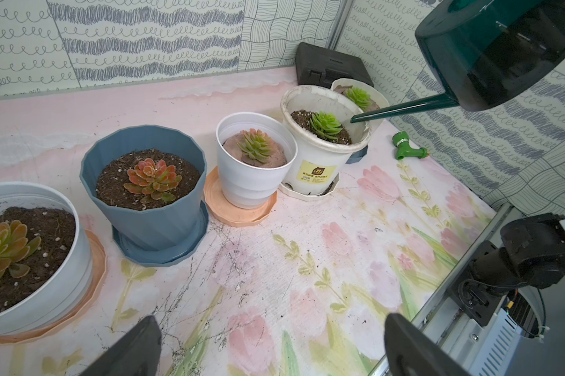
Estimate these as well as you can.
How close are the fingertips to the blue pot near (x=159, y=228), distance-wise, in m?
0.232
